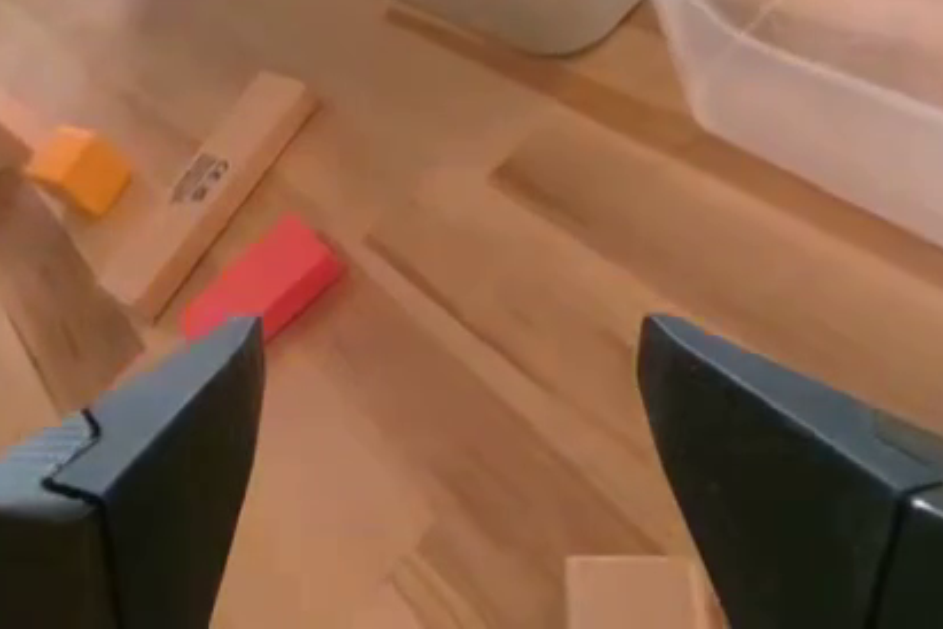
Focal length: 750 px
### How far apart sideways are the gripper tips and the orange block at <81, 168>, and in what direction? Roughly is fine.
Left 6 inches

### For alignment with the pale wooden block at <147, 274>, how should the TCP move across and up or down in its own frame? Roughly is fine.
Left 4 inches, down 3 inches

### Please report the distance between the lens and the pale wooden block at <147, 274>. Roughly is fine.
12 inches

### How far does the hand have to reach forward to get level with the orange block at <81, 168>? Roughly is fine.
9 inches

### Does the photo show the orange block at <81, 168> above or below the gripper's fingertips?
Above

